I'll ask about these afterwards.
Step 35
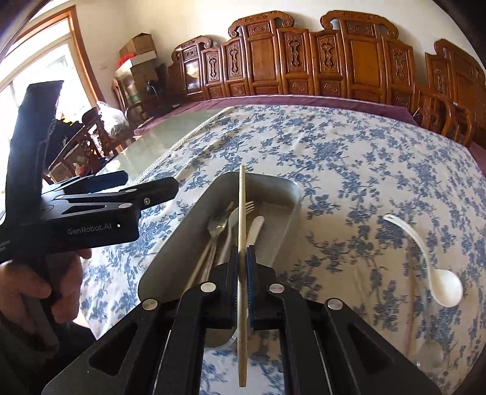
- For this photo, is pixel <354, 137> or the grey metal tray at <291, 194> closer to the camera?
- The grey metal tray at <291, 194>.
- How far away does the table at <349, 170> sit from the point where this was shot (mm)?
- 289 mm.
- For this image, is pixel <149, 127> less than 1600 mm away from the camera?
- Yep.
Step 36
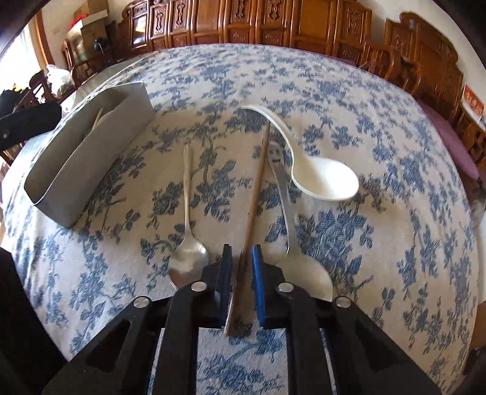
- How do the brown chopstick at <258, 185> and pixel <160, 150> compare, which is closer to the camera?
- The brown chopstick at <258, 185>.
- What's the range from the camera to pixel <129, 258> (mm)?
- 128 mm.
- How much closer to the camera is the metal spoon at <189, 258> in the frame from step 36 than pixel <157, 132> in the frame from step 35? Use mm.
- 587 mm.
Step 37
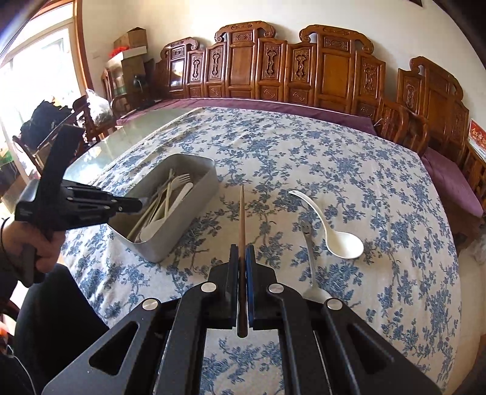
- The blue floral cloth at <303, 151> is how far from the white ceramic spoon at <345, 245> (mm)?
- 282 mm.
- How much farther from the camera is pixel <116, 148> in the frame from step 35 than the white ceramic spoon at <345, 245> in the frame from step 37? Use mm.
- 1081 mm.
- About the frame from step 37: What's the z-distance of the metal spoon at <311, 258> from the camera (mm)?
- 243 mm.
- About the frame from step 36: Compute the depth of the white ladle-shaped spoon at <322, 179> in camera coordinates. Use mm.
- 145 mm.
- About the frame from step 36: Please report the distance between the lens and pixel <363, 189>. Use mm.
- 156 mm.
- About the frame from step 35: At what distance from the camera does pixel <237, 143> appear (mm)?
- 446 mm.
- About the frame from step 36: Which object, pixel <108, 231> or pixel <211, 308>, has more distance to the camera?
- Pixel <108, 231>.
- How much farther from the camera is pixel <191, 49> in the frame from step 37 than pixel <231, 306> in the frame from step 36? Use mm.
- 1117 mm.
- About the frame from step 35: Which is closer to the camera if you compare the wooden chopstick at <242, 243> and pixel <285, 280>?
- The wooden chopstick at <242, 243>.
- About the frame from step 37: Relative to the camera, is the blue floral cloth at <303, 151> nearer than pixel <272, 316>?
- Nope.
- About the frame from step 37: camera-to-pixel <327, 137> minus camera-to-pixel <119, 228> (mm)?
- 233 mm.
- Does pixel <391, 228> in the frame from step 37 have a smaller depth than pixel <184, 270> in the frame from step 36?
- Nope.
